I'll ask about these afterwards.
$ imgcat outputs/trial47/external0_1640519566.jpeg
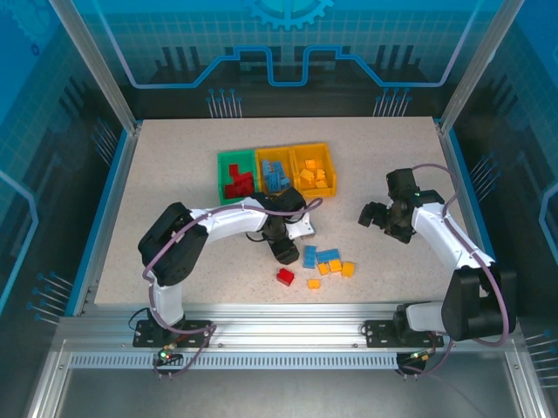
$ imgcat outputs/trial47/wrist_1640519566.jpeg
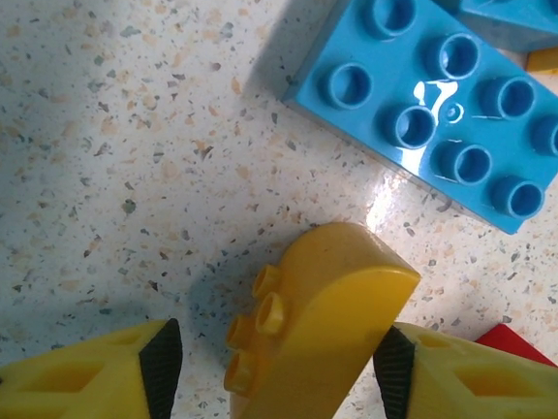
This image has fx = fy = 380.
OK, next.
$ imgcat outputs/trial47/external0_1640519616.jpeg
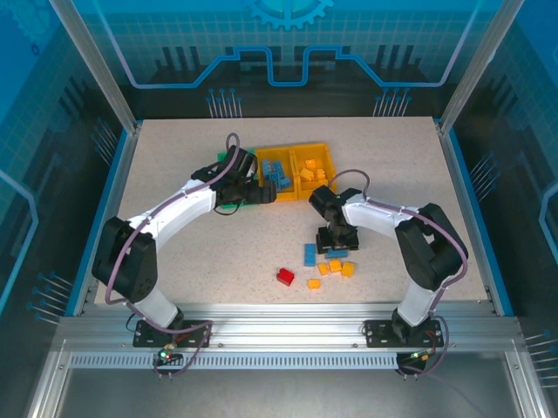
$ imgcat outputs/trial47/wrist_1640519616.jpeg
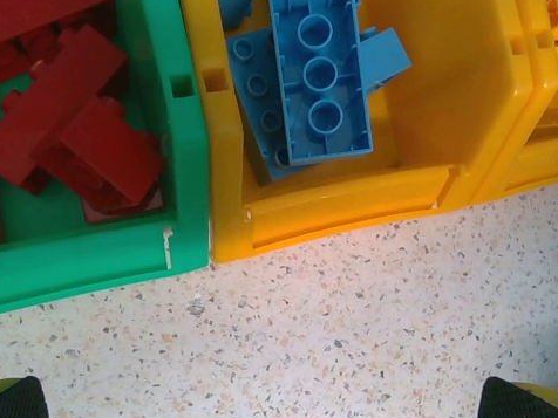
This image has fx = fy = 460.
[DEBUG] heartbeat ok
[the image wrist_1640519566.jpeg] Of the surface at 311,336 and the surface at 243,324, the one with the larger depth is the surface at 243,324.
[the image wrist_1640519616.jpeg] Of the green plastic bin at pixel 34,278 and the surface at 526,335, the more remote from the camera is the surface at 526,335.
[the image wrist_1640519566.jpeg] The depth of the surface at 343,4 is 3.1 inches.
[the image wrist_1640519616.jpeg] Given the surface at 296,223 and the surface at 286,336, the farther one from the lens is the surface at 286,336.
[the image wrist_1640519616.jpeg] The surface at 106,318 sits 7.6 inches from the camera.
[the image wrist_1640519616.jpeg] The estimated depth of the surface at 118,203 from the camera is 6.3 inches.
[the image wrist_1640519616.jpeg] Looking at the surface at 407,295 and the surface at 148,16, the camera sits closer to the surface at 148,16.
